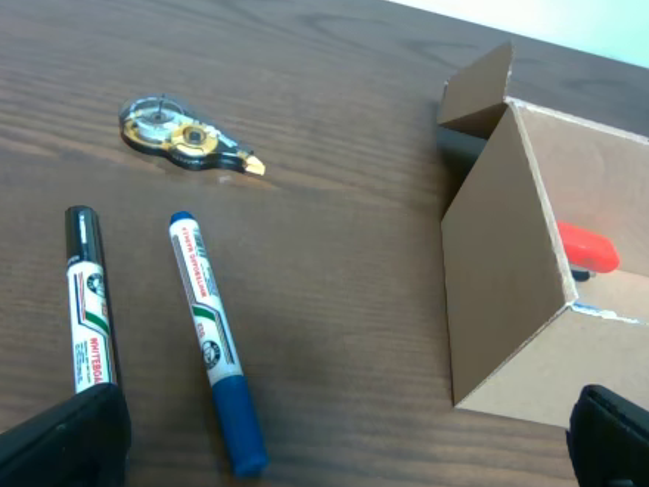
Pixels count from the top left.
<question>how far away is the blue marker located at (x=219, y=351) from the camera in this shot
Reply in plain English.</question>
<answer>It's roughly 213 mm from the lens.</answer>
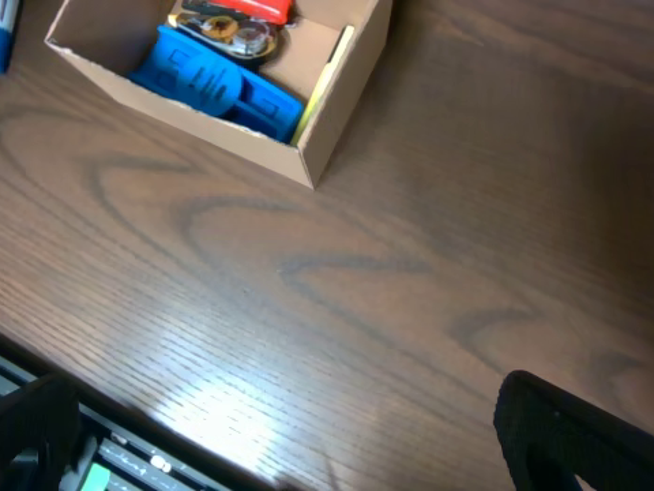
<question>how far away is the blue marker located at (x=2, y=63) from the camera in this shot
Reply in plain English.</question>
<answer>It's roughly 394 mm from the lens.</answer>
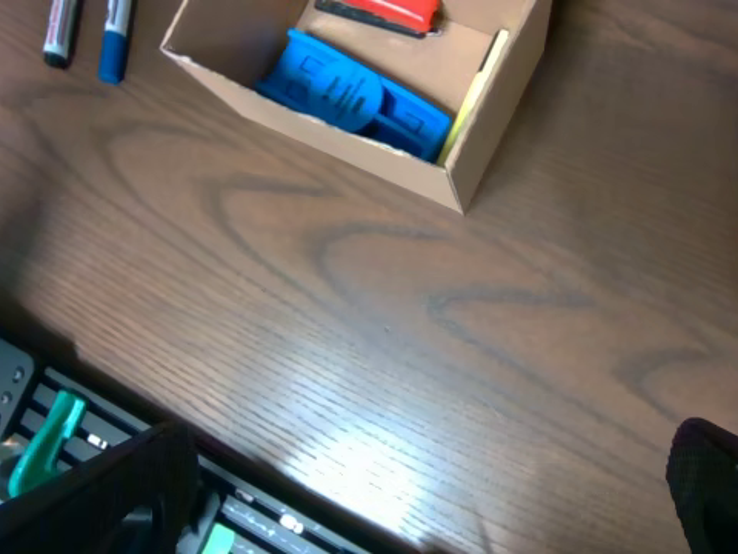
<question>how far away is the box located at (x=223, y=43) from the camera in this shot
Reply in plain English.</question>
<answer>It's roughly 334 mm from the lens.</answer>
